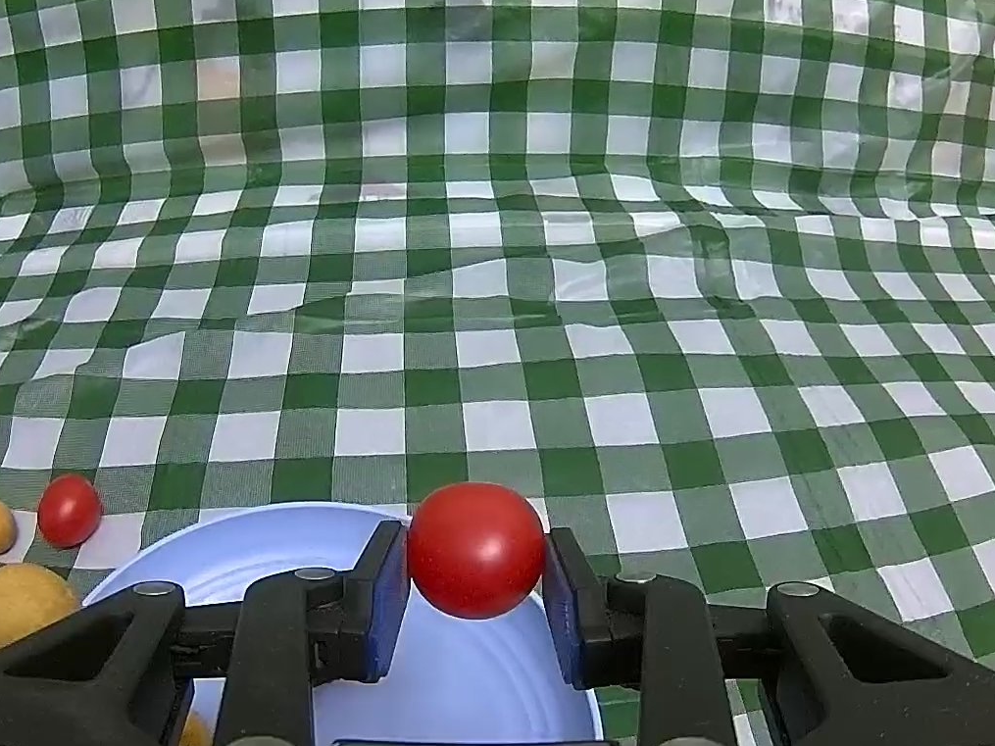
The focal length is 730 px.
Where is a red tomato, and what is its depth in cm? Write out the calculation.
Position in the image: (476, 549)
Endpoints: (475, 482), (475, 619)
Size in pixels = 619 - 482 = 137 px
Physical size ≈ 2.5 cm
Distance = focal length × physical size / size in pixels = 730 × 2.5 / 137 = 13.3 cm
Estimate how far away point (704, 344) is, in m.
0.406
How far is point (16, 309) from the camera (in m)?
0.422
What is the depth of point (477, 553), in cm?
12.5
